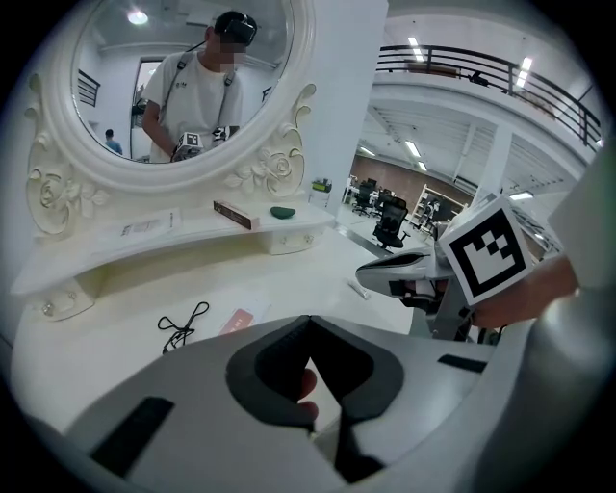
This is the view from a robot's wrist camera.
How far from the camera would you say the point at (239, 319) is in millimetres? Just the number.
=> 179
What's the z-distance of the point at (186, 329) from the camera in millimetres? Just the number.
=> 142
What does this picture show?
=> It shows a wide-angle view from a gripper over a white dressing table with a carved mirror, in a bright indoor workspace.
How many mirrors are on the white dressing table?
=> There is one mirror on the dressing table.
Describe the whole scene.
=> A gripper is held over a white vanity table with an ornate round mirror and a few small items on it, including a looped black cord. The mirror reflects a person in a white T-shirt wearing dark headgear. Behind the table is a bright office space with black chairs and an upper level with a railing.
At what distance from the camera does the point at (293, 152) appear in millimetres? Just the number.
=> 335
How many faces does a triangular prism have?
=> A triangular prism has five faces.
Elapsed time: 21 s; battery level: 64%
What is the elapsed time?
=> The elapsed time is 21 seconds.
